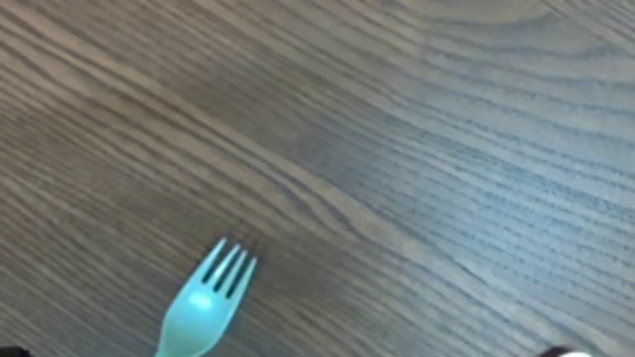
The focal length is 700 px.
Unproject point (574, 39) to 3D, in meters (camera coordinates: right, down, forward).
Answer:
(0.120, -0.065, 0.312)

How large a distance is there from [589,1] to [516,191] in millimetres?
97

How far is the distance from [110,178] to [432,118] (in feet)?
0.481

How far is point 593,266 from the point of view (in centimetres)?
30.8

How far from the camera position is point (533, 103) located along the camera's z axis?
1.023ft

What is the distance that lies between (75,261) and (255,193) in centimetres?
8.3

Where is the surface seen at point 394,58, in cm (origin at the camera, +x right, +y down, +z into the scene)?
(3.6, -5.5, 31.5)

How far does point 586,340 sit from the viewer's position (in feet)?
1.007

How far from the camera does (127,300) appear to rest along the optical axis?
1.035ft

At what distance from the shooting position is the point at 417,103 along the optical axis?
0.314 m

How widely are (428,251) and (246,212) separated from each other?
0.083 m

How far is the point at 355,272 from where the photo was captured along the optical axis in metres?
0.312

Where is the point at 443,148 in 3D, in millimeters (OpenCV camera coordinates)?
(58, -14, 313)

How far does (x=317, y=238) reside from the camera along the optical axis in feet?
1.028

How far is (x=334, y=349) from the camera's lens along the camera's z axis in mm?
311

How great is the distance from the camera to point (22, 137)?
1.051 ft
